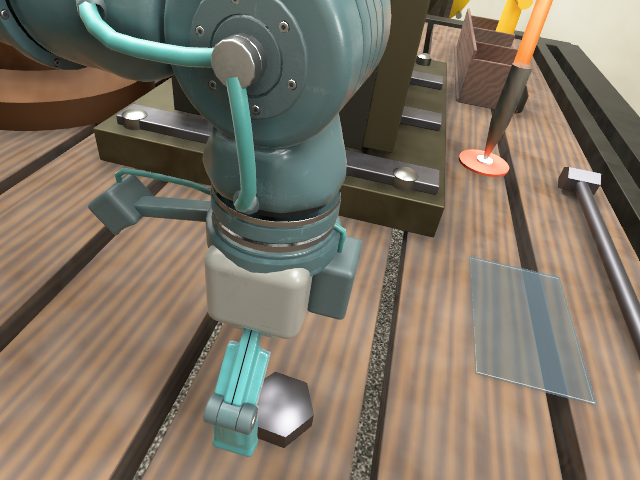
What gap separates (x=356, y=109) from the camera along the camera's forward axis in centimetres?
54.1

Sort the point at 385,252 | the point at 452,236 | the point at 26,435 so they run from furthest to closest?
the point at 452,236 → the point at 385,252 → the point at 26,435

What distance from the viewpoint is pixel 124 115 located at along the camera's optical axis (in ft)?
1.766

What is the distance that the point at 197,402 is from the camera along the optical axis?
0.329 m

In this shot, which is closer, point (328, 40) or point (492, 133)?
point (328, 40)

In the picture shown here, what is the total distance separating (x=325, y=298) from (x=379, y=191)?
0.290m

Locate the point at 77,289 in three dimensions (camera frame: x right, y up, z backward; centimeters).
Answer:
(-21.9, -4.5, -39.9)

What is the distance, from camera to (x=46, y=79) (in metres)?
0.595

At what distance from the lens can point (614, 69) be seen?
117.13 inches

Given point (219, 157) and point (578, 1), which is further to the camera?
point (578, 1)

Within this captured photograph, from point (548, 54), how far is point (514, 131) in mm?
594

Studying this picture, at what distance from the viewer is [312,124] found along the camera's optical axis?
15.3cm

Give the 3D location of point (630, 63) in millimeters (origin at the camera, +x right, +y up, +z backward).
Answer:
(2059, 1170, -2934)

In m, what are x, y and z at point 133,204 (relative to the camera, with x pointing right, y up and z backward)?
(-0.103, 0.020, -0.244)

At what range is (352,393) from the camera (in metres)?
0.350

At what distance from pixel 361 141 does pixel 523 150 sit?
0.337 meters

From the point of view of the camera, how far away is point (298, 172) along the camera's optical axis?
0.174 m

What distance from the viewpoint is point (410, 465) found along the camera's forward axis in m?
0.312

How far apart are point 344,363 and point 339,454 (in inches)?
3.01

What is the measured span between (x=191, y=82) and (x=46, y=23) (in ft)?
0.201

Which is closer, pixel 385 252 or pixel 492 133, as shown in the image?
pixel 385 252

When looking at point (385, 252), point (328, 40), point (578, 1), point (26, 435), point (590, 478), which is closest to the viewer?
point (328, 40)

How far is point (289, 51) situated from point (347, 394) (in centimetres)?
27.9
